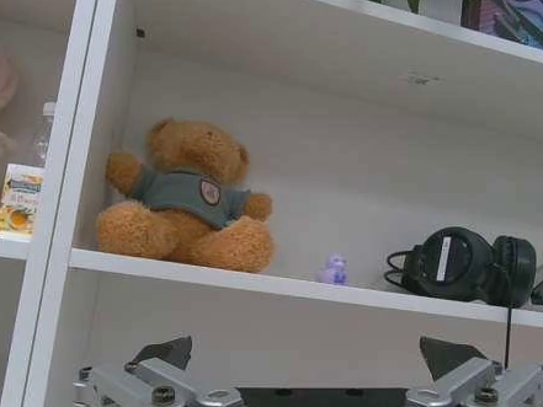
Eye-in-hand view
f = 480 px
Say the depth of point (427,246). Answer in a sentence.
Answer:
Point (427,246) sits 63.9 centimeters from the camera.
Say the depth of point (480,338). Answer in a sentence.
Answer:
Point (480,338) sits 81.1 centimeters from the camera.
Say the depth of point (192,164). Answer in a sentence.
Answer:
Point (192,164) sits 65.1 centimeters from the camera.
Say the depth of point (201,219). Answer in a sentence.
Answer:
Point (201,219) sits 61.4 centimeters from the camera.
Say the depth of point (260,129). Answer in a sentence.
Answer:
Point (260,129) sits 78.0 centimeters from the camera.
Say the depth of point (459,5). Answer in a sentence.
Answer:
Point (459,5) sits 82.2 centimeters from the camera.
